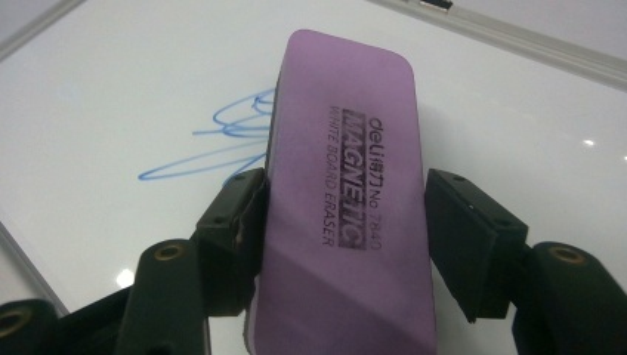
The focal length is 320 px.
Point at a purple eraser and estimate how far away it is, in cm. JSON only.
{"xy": [342, 302], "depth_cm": 7.9}
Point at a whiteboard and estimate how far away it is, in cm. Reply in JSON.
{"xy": [119, 85], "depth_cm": 20.4}
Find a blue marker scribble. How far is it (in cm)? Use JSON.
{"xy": [243, 119], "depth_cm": 17.6}
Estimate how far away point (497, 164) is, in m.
0.144
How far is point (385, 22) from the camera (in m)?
0.191
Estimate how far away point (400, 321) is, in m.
0.080
